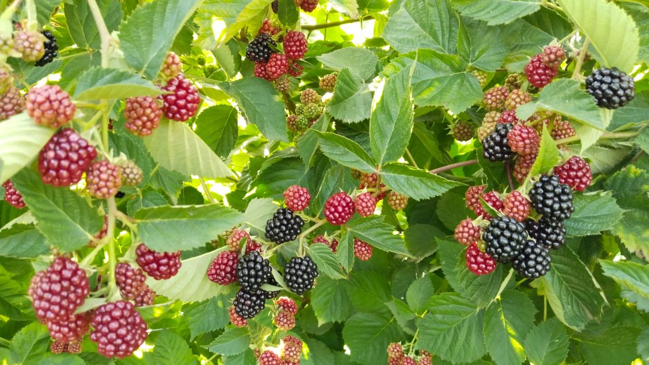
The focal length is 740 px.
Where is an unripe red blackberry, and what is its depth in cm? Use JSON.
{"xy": [58, 290], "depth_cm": 29.4}
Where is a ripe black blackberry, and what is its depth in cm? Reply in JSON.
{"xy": [611, 87], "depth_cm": 35.2}
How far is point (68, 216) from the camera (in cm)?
30.7
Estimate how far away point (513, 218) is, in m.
0.358
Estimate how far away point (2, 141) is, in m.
0.270
